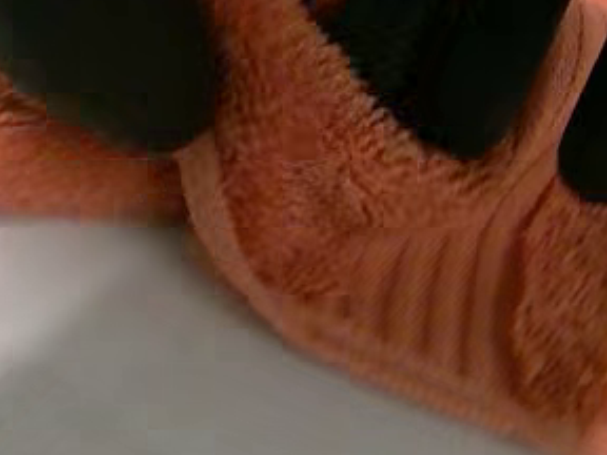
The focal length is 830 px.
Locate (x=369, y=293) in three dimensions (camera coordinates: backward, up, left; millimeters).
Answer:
(-127, -10, -10)

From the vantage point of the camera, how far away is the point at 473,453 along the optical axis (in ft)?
0.390

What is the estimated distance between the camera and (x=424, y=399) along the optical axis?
0.122m

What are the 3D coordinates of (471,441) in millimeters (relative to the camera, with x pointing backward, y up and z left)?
(-120, -31, -24)

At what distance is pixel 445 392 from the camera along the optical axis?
0.404ft

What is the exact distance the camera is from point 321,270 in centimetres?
12.6

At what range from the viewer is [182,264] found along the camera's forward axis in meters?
0.130

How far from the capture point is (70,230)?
0.129 m

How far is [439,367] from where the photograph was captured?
12.5 cm

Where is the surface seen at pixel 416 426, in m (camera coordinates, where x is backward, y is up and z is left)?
(-0.119, -0.028, -0.016)

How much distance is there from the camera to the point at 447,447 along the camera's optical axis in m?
0.118

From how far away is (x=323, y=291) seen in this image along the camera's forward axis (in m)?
0.126
